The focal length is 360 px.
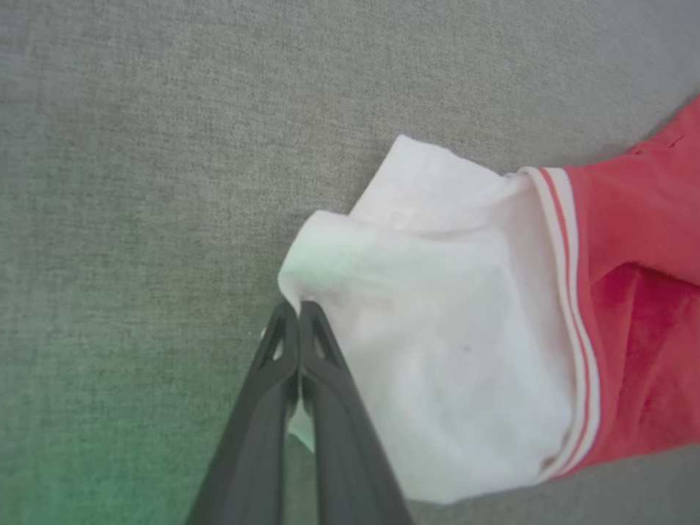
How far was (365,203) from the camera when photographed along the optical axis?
112 millimetres

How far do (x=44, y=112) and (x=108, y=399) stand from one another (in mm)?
75

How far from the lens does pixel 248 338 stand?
9.5cm

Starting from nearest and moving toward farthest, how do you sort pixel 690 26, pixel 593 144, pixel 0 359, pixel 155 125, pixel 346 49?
pixel 0 359 → pixel 155 125 → pixel 346 49 → pixel 593 144 → pixel 690 26

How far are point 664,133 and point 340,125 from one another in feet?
0.587

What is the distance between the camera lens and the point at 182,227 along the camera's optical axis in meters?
0.091

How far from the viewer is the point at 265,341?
0.079 metres

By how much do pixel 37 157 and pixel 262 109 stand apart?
61 millimetres

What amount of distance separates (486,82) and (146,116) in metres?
0.125

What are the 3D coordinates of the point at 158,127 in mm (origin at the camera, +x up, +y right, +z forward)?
(37, -53, 91)

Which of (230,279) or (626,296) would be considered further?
(626,296)

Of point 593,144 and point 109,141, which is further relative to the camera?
point 593,144

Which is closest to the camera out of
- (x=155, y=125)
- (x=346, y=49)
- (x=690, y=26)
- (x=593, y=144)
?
(x=155, y=125)

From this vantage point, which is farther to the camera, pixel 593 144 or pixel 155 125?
pixel 593 144

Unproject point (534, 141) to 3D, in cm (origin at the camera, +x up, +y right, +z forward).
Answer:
(4.8, 7.3, 14.8)

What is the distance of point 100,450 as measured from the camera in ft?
0.258

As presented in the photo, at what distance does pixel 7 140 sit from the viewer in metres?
0.075

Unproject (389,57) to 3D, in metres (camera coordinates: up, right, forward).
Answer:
(0.073, 0.014, 0.127)

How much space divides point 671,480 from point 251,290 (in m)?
0.224

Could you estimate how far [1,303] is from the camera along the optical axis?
0.234ft

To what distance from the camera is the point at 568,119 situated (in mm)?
159

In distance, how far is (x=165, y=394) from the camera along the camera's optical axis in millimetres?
86
